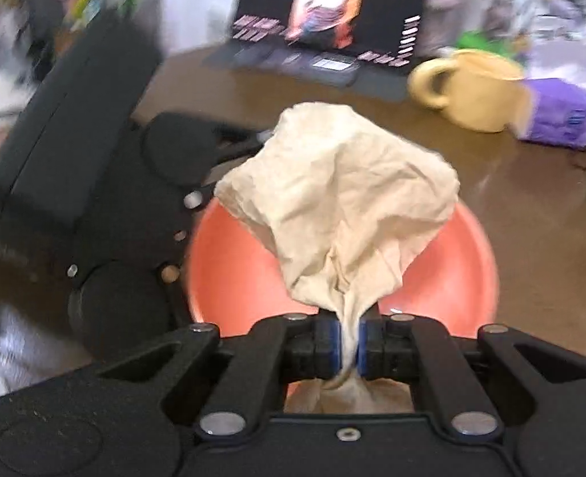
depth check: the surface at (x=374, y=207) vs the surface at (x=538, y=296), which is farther The surface at (x=538, y=296).
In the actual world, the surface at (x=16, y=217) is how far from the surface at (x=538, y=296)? 32.1 cm.
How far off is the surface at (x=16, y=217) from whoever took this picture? 10.1 cm.
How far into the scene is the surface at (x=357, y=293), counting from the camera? 11.7 cm.
